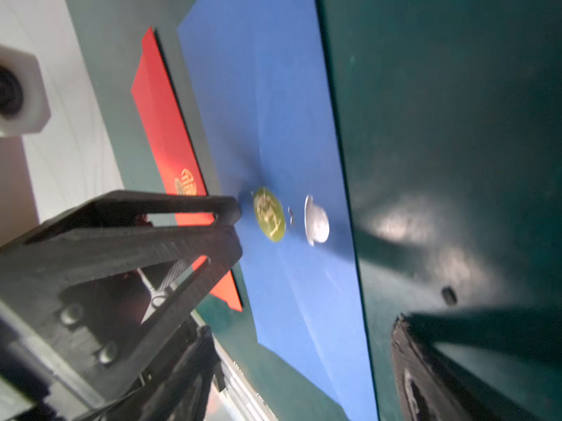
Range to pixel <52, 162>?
Somewhere near 47.2 centimetres.

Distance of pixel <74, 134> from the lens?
Estimated at 47.3 centimetres.

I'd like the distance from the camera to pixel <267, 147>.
Roughly 11.9 centimetres from the viewpoint.

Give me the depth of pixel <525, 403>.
It's 6.4 centimetres away.

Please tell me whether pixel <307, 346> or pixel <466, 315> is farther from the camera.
That would be pixel <307, 346>.

